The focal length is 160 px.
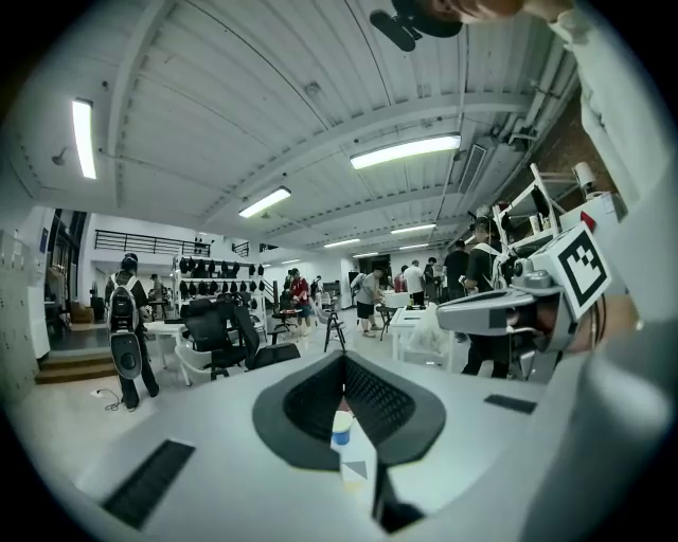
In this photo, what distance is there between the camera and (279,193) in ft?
6.733

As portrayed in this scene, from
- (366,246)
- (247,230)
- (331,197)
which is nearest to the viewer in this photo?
(331,197)

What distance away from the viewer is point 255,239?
4.296m

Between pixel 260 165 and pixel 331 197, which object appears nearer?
pixel 260 165

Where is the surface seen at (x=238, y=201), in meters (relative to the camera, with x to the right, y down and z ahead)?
(-1.730, -1.223, 2.404)

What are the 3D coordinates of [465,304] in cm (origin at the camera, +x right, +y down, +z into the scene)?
(13.6, 3.5, 14.1)

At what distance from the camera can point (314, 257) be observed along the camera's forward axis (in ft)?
17.349

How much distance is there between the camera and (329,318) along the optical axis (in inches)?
102.07

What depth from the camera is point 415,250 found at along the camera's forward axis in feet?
15.186

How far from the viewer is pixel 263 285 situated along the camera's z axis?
3.832 m

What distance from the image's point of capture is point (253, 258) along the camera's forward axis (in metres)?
4.280

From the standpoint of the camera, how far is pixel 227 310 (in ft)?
8.445

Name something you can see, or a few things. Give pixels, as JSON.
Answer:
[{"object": "cup", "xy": [341, 427]}]

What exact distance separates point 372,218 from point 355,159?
2636mm

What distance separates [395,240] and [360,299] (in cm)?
244.3

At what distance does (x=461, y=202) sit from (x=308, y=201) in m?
3.564

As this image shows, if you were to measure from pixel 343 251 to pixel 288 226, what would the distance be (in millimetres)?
1856

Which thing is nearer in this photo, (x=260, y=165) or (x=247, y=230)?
(x=260, y=165)
